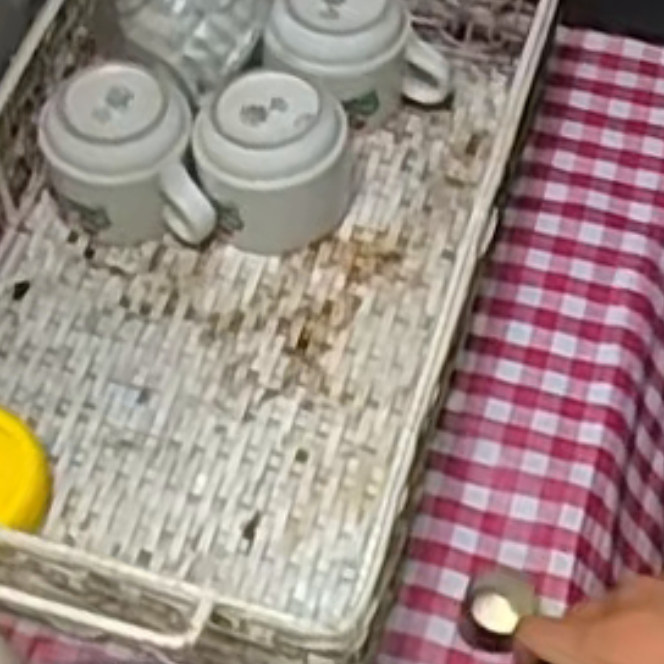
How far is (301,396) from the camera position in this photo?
68.1 cm

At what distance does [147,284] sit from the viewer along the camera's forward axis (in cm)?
71.8

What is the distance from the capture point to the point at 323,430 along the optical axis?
67.1 centimetres

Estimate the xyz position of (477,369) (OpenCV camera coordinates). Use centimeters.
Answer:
(7.2, 1.9, 69.6)

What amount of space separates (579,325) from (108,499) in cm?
25.4

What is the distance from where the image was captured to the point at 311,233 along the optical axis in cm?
72.8

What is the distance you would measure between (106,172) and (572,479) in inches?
10.80

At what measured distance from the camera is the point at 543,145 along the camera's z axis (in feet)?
2.559

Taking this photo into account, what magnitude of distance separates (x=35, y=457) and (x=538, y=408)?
0.244 meters

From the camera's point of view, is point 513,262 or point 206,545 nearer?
point 206,545

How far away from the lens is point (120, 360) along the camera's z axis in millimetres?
693

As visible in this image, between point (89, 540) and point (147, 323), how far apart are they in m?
0.122

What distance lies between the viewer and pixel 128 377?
27.06 inches

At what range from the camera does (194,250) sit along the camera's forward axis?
0.727 meters

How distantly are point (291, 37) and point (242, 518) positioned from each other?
0.839ft

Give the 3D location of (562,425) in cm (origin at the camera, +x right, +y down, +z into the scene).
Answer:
(11.2, 4.6, 68.2)

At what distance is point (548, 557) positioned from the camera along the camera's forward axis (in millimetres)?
641

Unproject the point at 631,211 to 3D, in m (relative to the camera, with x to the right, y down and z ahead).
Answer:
(0.159, -0.064, 0.759)

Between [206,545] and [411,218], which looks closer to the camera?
[206,545]

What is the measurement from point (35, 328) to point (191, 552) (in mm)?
151
